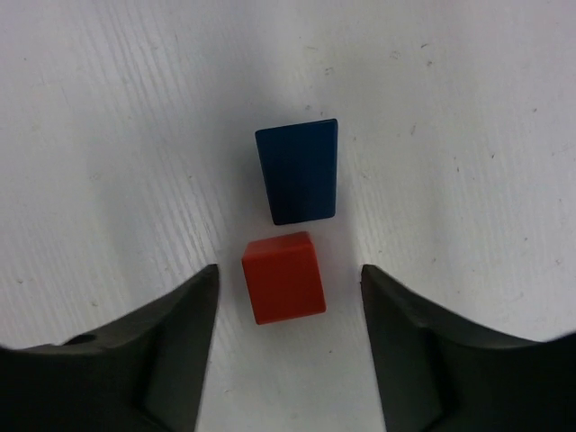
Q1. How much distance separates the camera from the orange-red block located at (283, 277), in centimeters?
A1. about 13.1 centimeters

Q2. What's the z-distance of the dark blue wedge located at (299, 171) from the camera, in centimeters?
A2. about 14.1 centimeters

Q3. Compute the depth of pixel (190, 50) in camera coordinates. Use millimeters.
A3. about 142 millimeters

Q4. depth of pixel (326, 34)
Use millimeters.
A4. about 141 millimeters

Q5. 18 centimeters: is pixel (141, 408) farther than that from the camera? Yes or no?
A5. no

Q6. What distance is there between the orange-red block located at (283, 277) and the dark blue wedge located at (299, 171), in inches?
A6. about 1.7 inches

